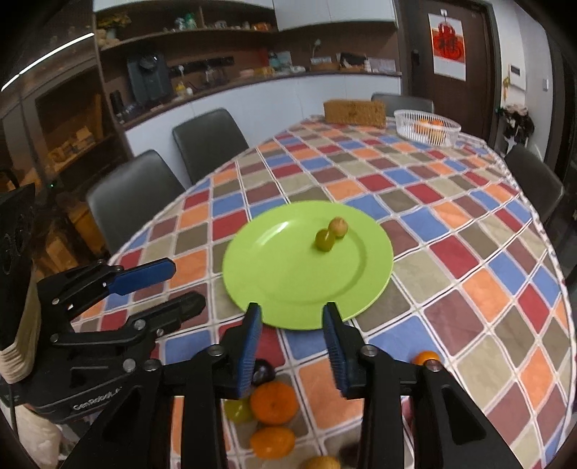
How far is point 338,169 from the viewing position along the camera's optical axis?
0.484 meters

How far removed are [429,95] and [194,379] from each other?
2451 millimetres

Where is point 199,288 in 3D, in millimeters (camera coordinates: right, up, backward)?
(-127, -55, -287)

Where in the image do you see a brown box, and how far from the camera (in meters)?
(355,110), 0.733 meters

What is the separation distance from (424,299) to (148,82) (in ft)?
5.293

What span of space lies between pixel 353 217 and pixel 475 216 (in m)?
0.255

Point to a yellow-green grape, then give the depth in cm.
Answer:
(238, 410), 15.3 cm

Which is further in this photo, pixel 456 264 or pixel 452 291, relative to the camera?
pixel 456 264

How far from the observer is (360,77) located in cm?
134.4

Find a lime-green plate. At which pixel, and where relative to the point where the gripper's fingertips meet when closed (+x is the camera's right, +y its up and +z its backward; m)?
(289, 281), offset (-0.004, -0.004, -0.141)

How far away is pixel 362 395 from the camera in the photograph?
2.40 inches

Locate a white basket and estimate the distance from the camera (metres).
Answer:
(404, 126), 0.629 metres

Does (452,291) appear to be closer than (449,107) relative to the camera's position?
Yes

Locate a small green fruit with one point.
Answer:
(324, 241)

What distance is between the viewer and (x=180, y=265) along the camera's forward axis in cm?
32.7

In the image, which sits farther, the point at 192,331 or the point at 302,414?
the point at 192,331

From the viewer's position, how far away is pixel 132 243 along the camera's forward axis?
0.403m

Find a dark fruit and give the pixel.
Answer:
(261, 372)

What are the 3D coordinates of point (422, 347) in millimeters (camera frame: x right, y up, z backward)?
(135, -102, -186)

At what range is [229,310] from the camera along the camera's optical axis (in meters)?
0.257

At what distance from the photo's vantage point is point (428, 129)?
1.805 feet

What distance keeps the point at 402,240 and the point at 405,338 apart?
0.152 meters

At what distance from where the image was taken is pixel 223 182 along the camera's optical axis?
52.6 centimetres
